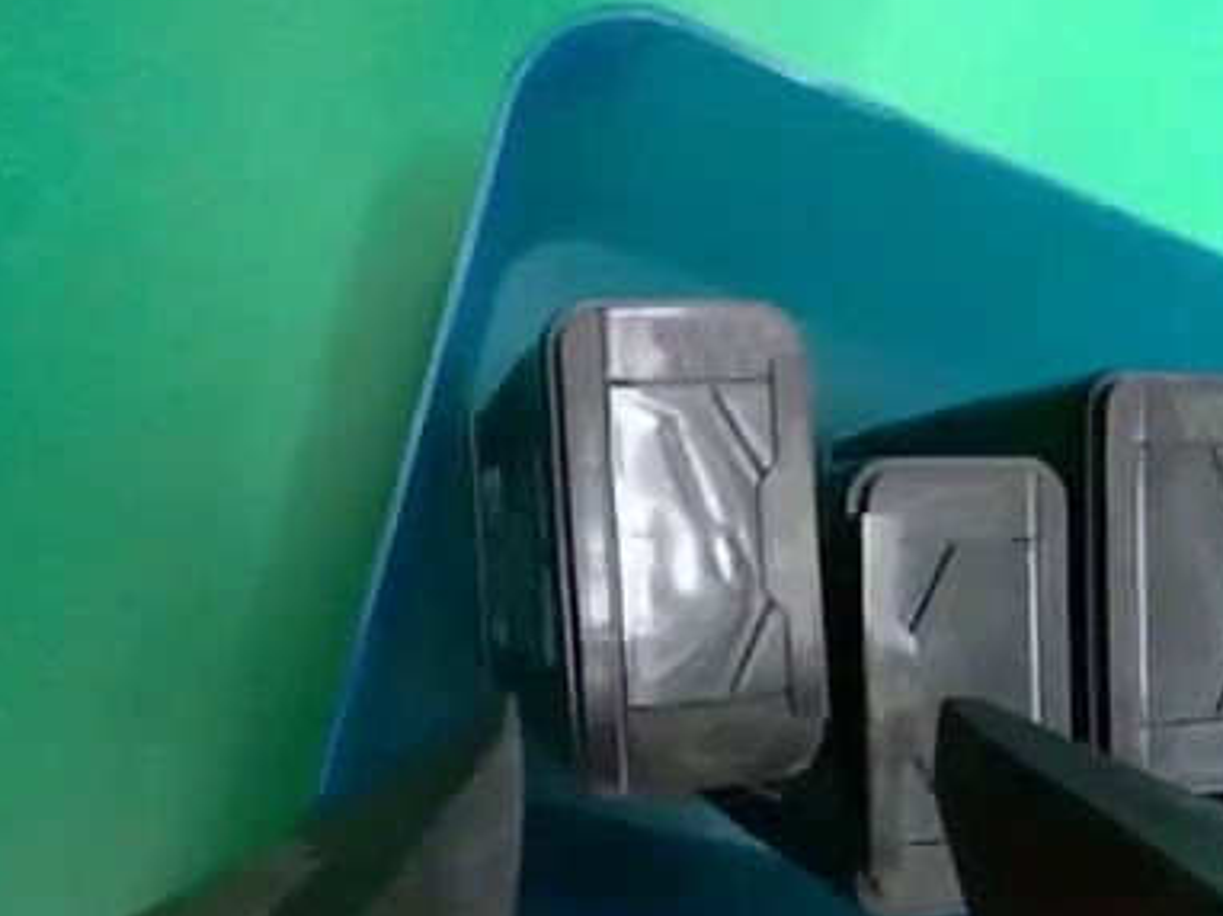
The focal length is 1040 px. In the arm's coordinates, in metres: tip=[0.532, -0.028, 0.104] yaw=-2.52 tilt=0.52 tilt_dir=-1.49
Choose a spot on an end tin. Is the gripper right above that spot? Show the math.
End tin: at (661, 536)
Spot straight below the gripper: (695, 722)
Gap right in the picture ≈ -0.005 m
Gap up in the picture ≈ 0.022 m
Picture right, in the arm's axes = (cos(yaw), sin(yaw)) = (cos(-2.52), sin(-2.52)) = (-0.813, -0.582)
Picture up, in the arm's axes = (-sin(yaw), cos(yaw)) = (0.582, -0.813)
Move = gap right × picture right + gap up × picture up = -0.005 × (-0.813, -0.582) + 0.022 × (0.582, -0.813) = (0.017, -0.015) m
Goal = tip + move = (0.532, -0.028) + (0.017, -0.015) = (0.549, -0.043) m
Length of the move = √(0.017² + (-0.015)²) = 0.023 m
Lined up (within 0.02 m)? 0.023 ≥ 0.02, so no
